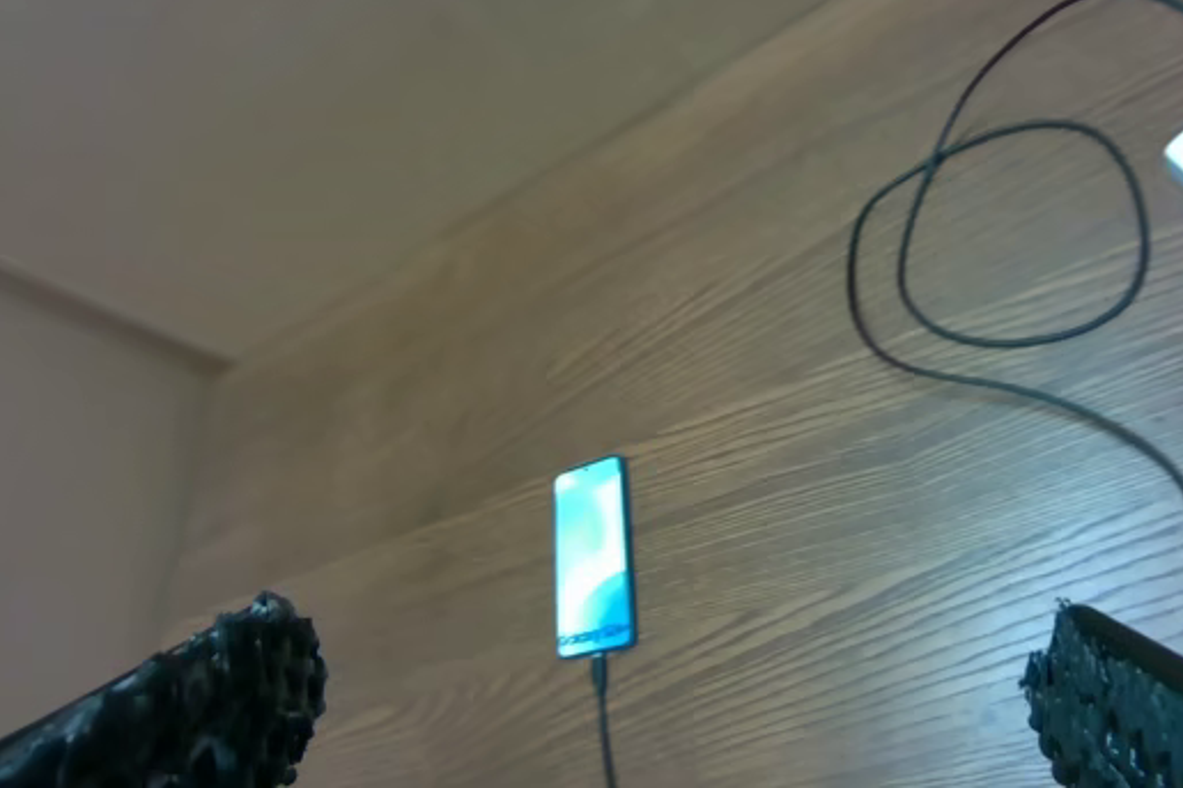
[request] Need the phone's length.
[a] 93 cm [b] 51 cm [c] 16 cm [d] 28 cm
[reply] [c]
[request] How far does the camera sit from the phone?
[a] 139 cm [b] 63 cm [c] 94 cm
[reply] [b]
